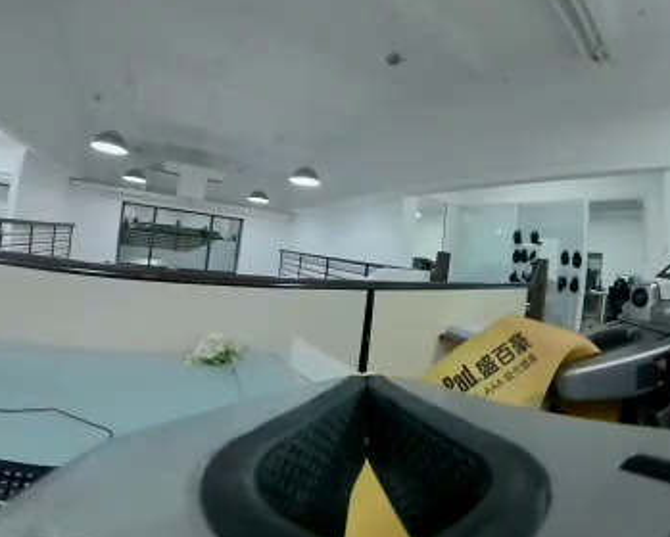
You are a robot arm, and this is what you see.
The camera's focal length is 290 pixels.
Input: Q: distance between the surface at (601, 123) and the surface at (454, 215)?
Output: ~3.639 m
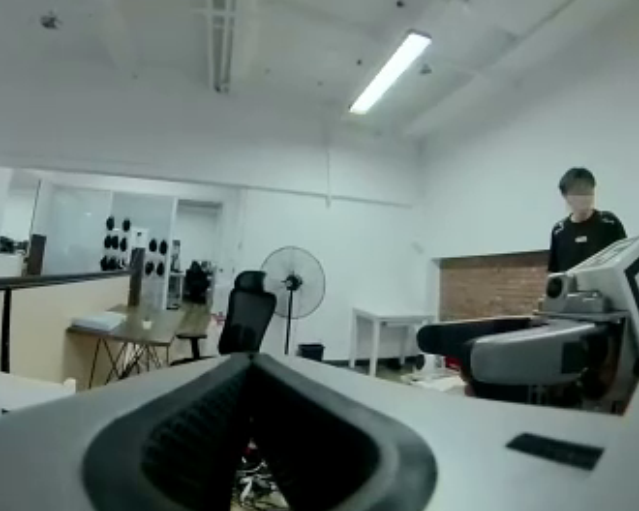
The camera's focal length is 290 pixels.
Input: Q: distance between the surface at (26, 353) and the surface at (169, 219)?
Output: ~4.364 m
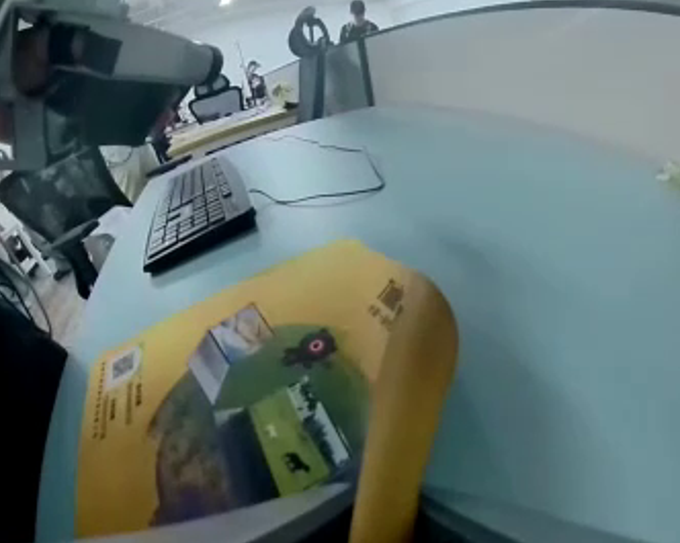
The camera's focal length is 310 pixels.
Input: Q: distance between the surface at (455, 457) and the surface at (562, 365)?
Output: ~0.081 m
